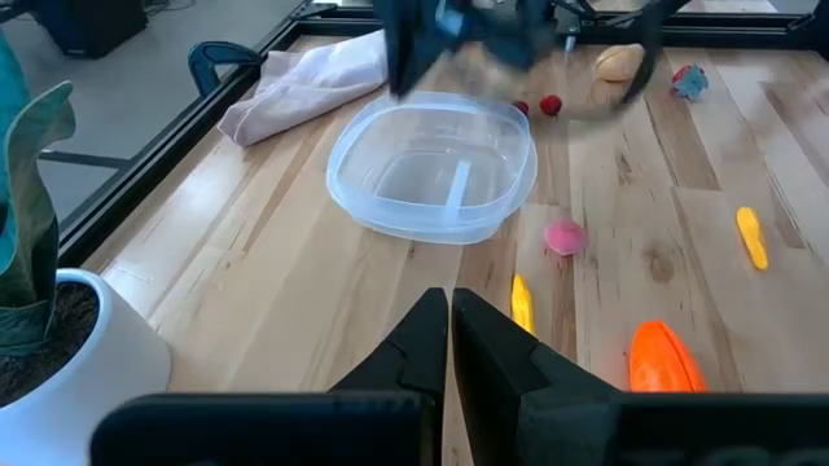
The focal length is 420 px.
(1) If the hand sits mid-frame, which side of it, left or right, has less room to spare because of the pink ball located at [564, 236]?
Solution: right
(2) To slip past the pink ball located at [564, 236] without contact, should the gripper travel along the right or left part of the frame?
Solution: left
